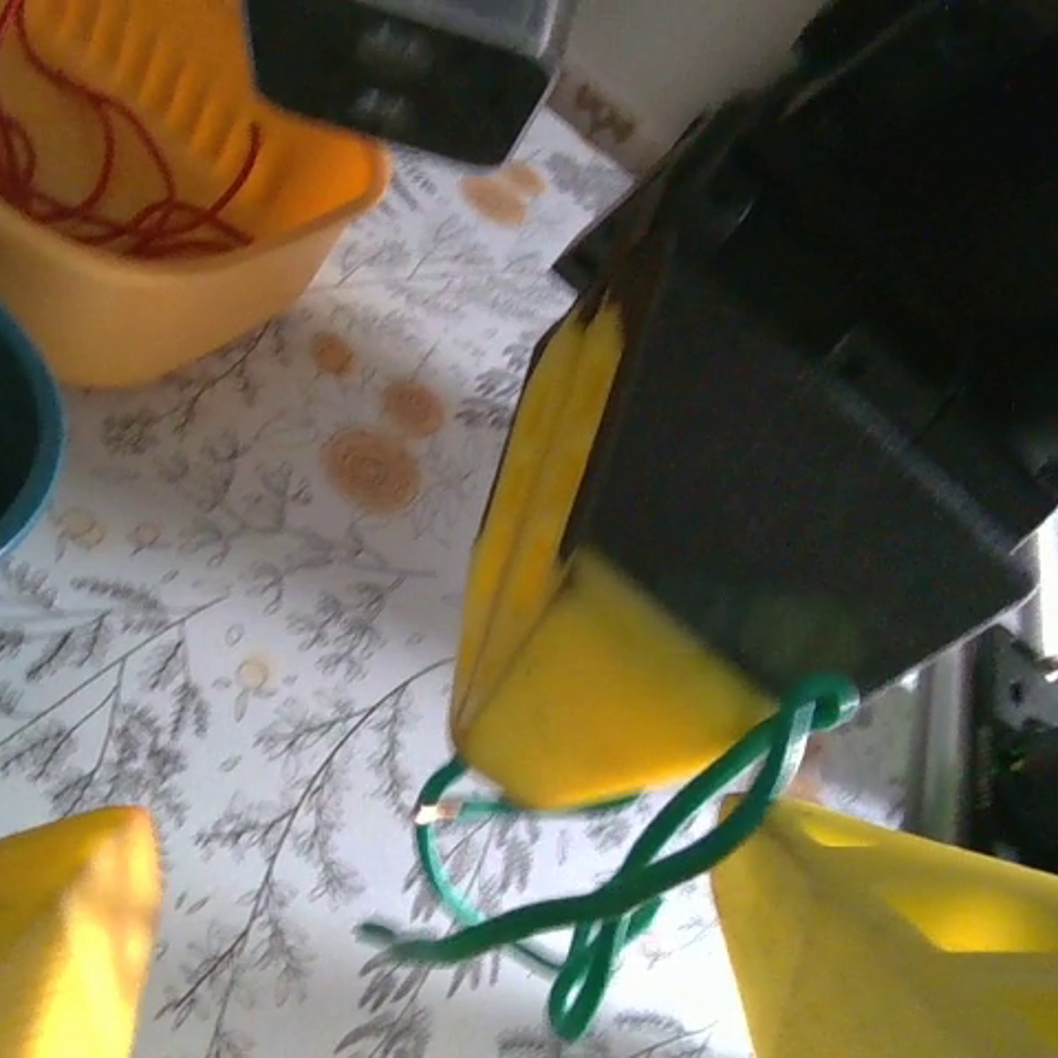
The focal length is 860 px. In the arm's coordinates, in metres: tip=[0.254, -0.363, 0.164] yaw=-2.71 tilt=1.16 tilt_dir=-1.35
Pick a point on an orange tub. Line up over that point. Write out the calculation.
Orange tub: at (146, 309)
Where the gripper would land: (170, 1026)
Offset right in the image ≈ -0.047 m
Offset up in the image ≈ 0.166 m
Image right, in the arm's axes = (cos(yaw), sin(yaw)) = (cos(-2.71), sin(-2.71)) = (-0.908, -0.418)
Image up, in the arm's axes = (-sin(yaw), cos(yaw)) = (0.418, -0.908)
Move = offset right × image right + offset up × image up = -0.047 × (-0.908, -0.418) + 0.166 × (0.418, -0.908) = (0.112, -0.131) m
Goal = tip + move = (0.254, -0.363) + (0.112, -0.131) = (0.366, -0.494) m
Length of the move = √(0.112² + (-0.131)²) = 0.172 m
Lined up before the move (within 0.02 m)? 0.172 ≥ 0.02, so no
